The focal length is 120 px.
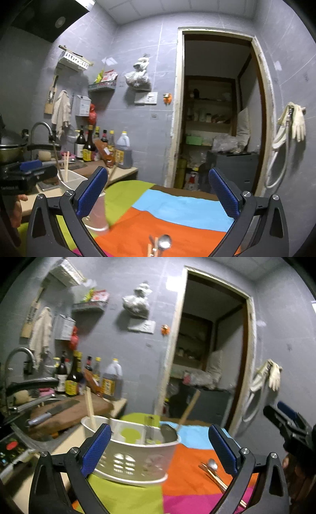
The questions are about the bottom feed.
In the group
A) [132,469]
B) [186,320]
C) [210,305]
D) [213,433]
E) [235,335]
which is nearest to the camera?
[213,433]

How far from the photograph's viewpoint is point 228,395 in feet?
4.12

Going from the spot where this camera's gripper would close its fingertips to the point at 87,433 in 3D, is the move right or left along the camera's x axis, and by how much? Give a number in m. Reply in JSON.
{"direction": "left", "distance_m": 0.128}

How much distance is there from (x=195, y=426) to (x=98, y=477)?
0.46 metres

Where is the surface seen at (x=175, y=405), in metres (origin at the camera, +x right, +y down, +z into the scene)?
(0.240, 0.222, 1.744)

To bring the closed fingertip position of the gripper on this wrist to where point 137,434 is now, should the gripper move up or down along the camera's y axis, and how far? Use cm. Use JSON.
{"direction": "down", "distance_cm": 5.9}

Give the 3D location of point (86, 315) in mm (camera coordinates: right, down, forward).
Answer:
(-549, -569, 667)

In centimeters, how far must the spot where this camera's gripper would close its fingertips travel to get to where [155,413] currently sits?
71.7

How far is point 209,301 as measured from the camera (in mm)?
1335

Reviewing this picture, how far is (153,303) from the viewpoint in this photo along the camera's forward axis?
688mm

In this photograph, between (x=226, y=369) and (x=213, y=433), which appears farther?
(x=226, y=369)

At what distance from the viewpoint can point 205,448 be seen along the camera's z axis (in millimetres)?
369

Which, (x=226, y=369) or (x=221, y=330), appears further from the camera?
(x=221, y=330)

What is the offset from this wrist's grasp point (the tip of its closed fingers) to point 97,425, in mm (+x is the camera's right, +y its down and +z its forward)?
(-128, 38, 92)

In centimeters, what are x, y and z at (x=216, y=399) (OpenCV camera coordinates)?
(64.1, 9.2, 123.3)

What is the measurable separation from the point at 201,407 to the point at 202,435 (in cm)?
81.8

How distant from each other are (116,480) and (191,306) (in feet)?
7.58

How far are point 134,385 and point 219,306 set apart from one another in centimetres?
176.8

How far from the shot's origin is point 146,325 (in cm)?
71.2

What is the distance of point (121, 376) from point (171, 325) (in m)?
0.47

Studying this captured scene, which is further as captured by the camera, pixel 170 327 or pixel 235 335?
pixel 235 335

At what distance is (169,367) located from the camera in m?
0.80

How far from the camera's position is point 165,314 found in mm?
712

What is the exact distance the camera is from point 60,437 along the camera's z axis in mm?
248

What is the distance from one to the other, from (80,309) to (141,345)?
1.754ft

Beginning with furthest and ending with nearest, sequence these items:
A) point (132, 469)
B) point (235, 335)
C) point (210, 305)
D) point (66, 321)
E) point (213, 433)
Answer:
point (210, 305) → point (235, 335) → point (66, 321) → point (132, 469) → point (213, 433)

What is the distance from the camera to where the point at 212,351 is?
1.87 m
